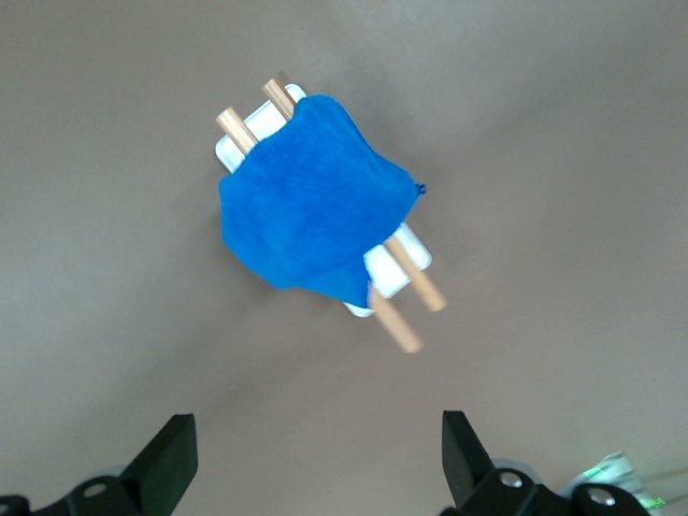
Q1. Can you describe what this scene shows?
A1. A plain greyish surface is seen from a camera above it, with a small pile of things near the middle and two dark gripper fingers at the bottom edge. The pile has fabric, wood and something flat and pale in it. A bit of clear, crinkly-looking material with green marks shows in the lower right corner.

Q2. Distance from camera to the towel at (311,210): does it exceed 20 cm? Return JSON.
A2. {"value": true}

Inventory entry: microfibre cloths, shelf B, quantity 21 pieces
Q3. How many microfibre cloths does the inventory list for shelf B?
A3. 21 pieces

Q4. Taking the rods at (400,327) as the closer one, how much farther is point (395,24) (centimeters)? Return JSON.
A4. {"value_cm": 6.4}

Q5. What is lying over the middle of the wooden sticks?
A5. A blue cloth is draped over the middle of the wooden sticks.

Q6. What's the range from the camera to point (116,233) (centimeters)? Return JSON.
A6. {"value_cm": 41.6}

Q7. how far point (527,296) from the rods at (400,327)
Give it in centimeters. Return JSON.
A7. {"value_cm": 23.5}

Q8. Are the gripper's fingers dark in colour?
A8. Yes, they're black.

